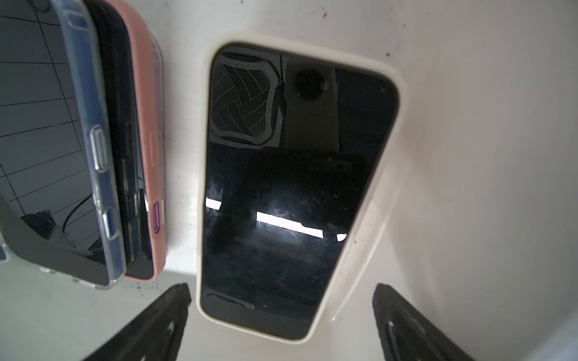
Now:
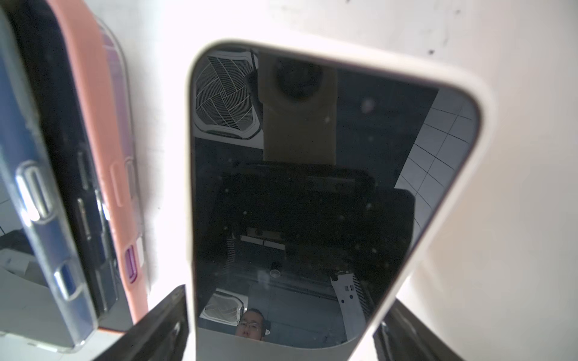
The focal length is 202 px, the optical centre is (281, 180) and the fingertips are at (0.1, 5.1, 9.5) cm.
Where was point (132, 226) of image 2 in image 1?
[159, 186]
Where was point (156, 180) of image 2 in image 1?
[178, 153]
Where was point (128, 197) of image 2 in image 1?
[158, 162]
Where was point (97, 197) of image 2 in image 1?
[136, 160]
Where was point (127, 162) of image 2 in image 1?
[159, 135]
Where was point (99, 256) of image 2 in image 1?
[132, 210]
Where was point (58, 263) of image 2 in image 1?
[106, 207]
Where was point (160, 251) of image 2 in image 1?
[176, 214]
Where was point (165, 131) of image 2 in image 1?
[187, 113]
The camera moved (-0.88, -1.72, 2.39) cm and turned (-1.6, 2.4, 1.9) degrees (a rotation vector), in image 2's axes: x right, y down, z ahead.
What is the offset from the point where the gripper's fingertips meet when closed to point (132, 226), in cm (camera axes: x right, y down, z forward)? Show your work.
Same point in image 1: (159, 186)
Lens distortion: small
With the camera's turn undone = (159, 186) rotated by (1.6, -2.4, -1.9) degrees = (147, 185)
Disparity in y = 185 − 226 = -41 px
Pixels from centre = 185 − 180 = 5 px
Depth = (focal length × move down − pixels from centre × move ahead) / disparity = (202 × (-1.72) − 5 × 2.39) / (-41) = (-347.44 − 11.95) / (-41) = -359.39 / (-41) = 8.8 cm
Right of the camera ≈ -6.5 cm
Down from the camera ≈ 1.8 cm
Offset = (right, down, depth) − fingertips = (-6.5, 1.8, 8.8) − (0.1, 5.1, 9.5) = (-6.6, -3.3, -0.7) cm
Between the fingers? no
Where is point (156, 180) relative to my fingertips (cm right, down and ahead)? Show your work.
Same point in image 1: (178, 153)
Lens distortion: small, but non-square pixels can throw off triangulation
Depth ≈ 9.6 cm
Right of the camera = (x − centre x) × depth / focal length = (156 − 281) × 9.6 / 202 = -5.9 cm
Down from the camera = (y − centre y) × depth / focal length = (180 − 180) × 9.6 / 202 = 0.0 cm
Offset = (right, down, depth) − fingertips = (-5.9, 0.0, 9.6) − (0.1, 5.1, 9.5) = (-6.0, -5.1, 0.1) cm
Between the fingers? no
